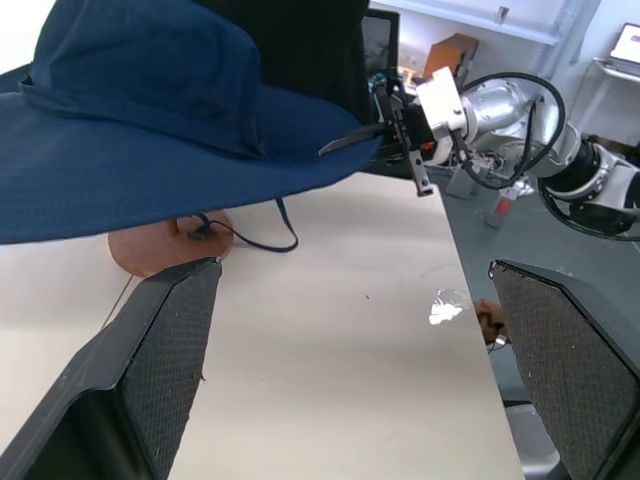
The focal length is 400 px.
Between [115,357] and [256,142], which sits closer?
[115,357]

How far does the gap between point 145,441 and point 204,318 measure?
0.032 metres

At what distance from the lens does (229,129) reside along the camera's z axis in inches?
12.85

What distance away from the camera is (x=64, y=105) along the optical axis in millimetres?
262

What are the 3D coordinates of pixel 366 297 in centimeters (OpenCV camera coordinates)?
(5.3, 6.4, 45.1)

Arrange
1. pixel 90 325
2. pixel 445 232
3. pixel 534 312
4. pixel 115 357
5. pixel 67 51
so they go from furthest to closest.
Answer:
pixel 445 232 > pixel 90 325 > pixel 67 51 > pixel 534 312 > pixel 115 357

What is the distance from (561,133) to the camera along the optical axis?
375mm

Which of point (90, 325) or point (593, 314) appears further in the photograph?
point (90, 325)

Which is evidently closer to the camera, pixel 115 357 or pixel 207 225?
pixel 115 357

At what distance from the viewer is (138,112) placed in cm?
28.7

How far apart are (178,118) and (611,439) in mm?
316

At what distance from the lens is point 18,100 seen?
0.263m

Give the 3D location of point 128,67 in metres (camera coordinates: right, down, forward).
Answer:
(-0.138, -0.125, 0.281)

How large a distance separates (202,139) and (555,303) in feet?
0.949

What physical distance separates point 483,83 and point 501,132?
54mm

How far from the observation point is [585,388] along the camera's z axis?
67 mm

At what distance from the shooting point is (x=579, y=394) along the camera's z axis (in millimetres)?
68

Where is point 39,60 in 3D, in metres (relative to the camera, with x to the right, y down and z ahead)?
(-0.198, -0.128, 0.275)

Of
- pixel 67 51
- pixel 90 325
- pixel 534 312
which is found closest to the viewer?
pixel 534 312

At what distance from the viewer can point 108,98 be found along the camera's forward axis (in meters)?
0.275

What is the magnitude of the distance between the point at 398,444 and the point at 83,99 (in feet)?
1.168

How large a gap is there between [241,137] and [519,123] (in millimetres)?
265

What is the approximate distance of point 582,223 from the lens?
1.414 feet
